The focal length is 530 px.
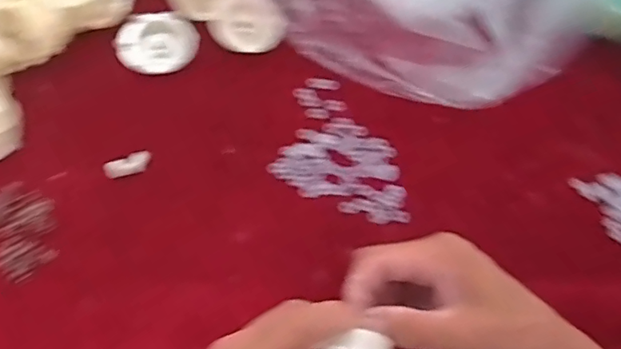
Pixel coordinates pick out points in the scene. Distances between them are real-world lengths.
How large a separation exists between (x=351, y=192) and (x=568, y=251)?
7.33 inches

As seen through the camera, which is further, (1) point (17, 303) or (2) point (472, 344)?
(1) point (17, 303)

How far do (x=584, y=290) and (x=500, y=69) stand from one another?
194mm

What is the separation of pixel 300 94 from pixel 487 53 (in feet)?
0.525

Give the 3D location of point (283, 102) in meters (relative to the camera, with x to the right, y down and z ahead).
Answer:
(-0.025, -0.065, 0.476)

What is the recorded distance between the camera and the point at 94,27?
1.494 feet

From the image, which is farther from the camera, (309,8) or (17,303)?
(309,8)

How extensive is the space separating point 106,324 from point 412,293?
0.781 ft

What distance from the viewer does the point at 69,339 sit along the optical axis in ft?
1.350

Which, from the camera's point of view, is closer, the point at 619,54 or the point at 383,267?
the point at 383,267

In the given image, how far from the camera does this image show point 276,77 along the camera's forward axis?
477 millimetres

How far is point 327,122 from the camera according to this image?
0.477 m

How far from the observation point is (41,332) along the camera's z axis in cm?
40.5

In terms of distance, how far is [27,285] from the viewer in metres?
0.404

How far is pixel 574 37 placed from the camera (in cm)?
48.5

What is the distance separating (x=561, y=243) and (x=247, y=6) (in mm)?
342

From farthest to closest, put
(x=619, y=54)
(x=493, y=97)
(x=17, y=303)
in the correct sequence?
(x=619, y=54) → (x=493, y=97) → (x=17, y=303)

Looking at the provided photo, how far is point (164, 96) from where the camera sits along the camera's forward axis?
459mm

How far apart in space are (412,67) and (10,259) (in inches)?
14.44

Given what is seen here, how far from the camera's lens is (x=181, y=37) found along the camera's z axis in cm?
46.3

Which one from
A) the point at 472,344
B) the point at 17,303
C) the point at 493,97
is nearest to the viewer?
the point at 472,344

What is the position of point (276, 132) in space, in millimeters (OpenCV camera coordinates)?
(-31, -37, 469)

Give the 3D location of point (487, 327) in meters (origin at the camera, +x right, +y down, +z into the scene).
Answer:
(0.101, 0.088, 0.330)
